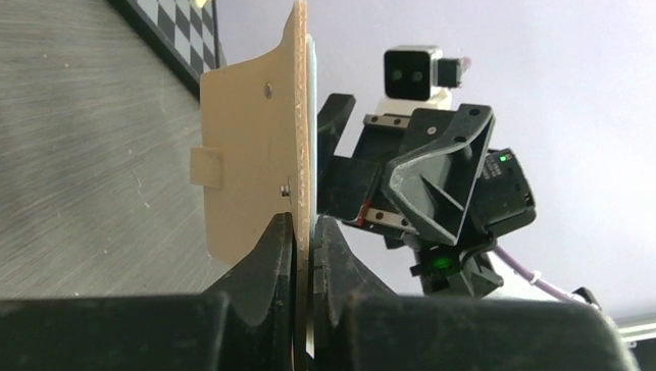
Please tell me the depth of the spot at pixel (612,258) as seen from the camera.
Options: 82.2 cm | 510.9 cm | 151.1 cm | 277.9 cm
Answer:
82.2 cm
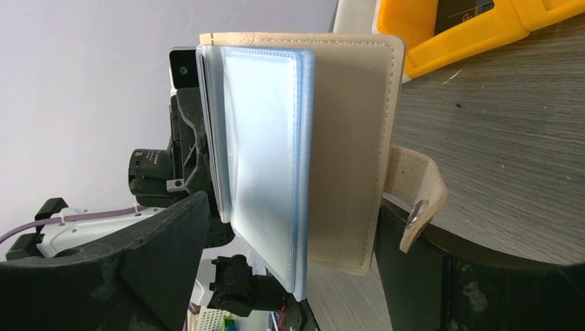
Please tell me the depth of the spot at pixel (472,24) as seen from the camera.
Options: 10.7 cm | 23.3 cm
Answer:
23.3 cm
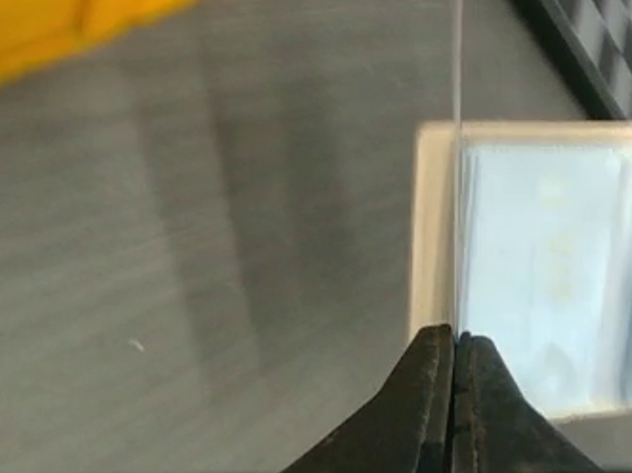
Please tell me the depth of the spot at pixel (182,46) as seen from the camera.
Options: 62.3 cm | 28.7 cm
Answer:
28.7 cm
